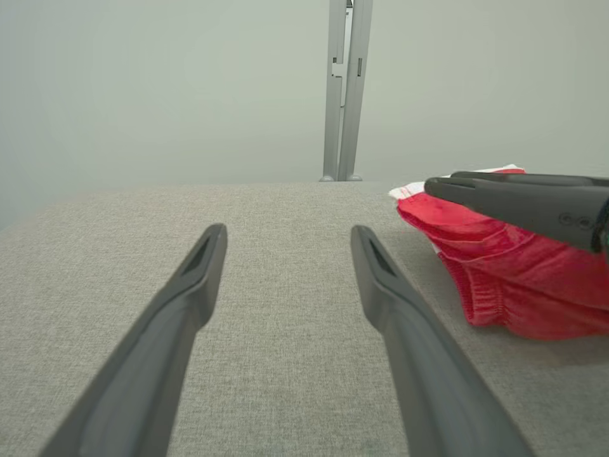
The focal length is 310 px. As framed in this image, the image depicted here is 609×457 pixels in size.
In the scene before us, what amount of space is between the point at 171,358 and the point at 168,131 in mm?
728

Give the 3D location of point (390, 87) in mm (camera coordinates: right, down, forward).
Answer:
(185, -307, 672)

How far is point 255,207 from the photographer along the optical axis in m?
0.373

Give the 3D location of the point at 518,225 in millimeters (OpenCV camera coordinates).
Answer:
(120, -2, 181)

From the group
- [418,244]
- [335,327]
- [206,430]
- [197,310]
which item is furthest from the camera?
[418,244]

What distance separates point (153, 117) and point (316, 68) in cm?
37.8

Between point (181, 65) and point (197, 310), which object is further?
point (181, 65)

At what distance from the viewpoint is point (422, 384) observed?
0.067 m

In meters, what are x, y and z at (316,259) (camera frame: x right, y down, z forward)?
(0.011, 0.028, 0.289)

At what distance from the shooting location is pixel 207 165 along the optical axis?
2.419 ft

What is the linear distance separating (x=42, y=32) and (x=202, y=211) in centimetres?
57.9

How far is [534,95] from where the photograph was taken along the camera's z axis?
704 millimetres

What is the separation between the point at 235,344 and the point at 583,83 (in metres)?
0.918

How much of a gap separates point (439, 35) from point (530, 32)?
0.617ft

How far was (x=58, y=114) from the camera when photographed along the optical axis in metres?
0.638

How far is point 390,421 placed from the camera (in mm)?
182

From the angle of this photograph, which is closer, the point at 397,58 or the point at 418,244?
the point at 418,244

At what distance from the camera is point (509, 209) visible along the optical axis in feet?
0.601

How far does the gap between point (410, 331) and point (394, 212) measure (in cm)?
29.9

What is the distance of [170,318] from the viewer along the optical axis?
0.068 metres

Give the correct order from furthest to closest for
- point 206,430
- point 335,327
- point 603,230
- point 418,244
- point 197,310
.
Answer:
point 418,244
point 335,327
point 206,430
point 603,230
point 197,310

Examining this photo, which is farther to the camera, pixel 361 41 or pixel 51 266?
pixel 361 41

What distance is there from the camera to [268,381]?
0.196 m
